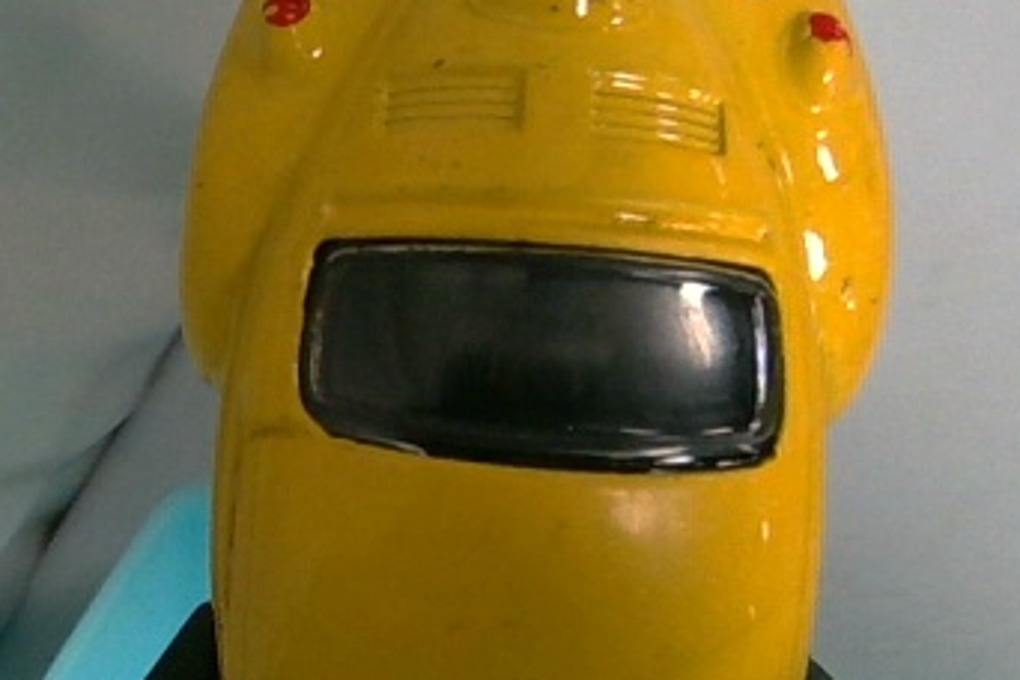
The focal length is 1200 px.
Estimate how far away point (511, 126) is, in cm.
6.8
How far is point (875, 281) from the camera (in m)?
0.08
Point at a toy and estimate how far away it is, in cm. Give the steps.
Pixel: (538, 526)
Opposite edges: (222, 410), (823, 526)
Size in pixels = √((823 − 222)² + (526 − 410)²) = 612 px
Actual size ≈ 3.6 cm
Distance = focal length × actual size / size in pixels = 1200 × 3.6 / 612 = 7.1 cm
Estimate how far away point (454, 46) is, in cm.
7.1
